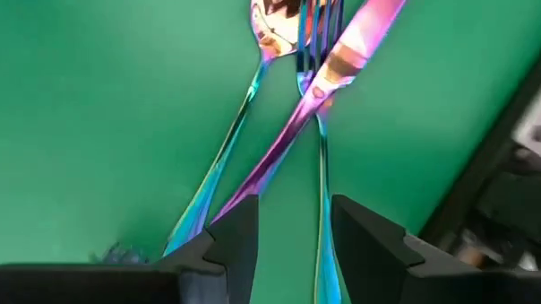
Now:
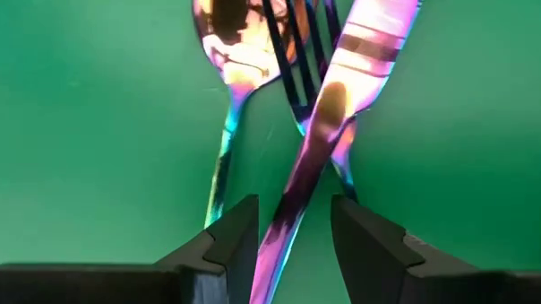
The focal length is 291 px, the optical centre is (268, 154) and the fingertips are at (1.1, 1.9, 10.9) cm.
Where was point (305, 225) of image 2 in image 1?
[283, 170]
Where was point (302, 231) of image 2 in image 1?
[279, 174]
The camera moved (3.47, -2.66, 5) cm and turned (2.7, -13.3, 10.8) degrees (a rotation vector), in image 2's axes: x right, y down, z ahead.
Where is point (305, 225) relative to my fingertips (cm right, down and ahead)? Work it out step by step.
Same point in image 1: (283, 170)
Lens distortion: small
With the camera's turn undone = (283, 170) rotated by (-2.7, 13.3, -10.8) degrees = (357, 175)
Shift in x = 357 − 305 = 52 px
Pixels from centre = 357 − 268 = 89 px
Depth = (focal length × move right − pixels from centre × move ahead) / shift = (291 × 3.47 − 89 × 5) / 52 = (1009.77 − 445) / 52 = 564.77 / 52 = 10.9 cm
Right of the camera = (x − centre x) × depth / focal length = (305 − 268) × 10.9 / 291 = 1.4 cm
Down from the camera = (y − centre y) × depth / focal length = (225 − 154) × 10.9 / 291 = 2.7 cm
From the fingertips = (right, down, depth) − fingertips = (1.4, 2.7, 10.9) − (1.1, 1.9, 10.9) = (0.3, 0.8, 0.0) cm
Is that point where the fingertips would close? yes
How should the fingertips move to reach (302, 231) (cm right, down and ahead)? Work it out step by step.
Same point in image 1: (279, 174)
Lens distortion: small
With the camera's turn undone = (279, 174) rotated by (-2.7, 13.3, -10.8) degrees = (353, 180)
Shift in x = 353 − 302 = 51 px
Pixels from centre = 353 − 268 = 85 px
Depth = (focal length × move right − pixels from centre × move ahead) / shift = (291 × 3.47 − 85 × 5) / 51 = (1009.77 − 425) / 51 = 584.77 / 51 = 11.5 cm
Right of the camera = (x − centre x) × depth / focal length = (302 − 268) × 11.5 / 291 = 1.3 cm
Down from the camera = (y − centre y) × depth / focal length = (231 − 154) × 11.5 / 291 = 3.0 cm
From the fingertips = (right, down, depth) − fingertips = (1.3, 3.0, 11.5) − (1.1, 1.9, 10.9) = (0.2, 1.1, 0.6) cm
Is that point where the fingertips would close? maybe
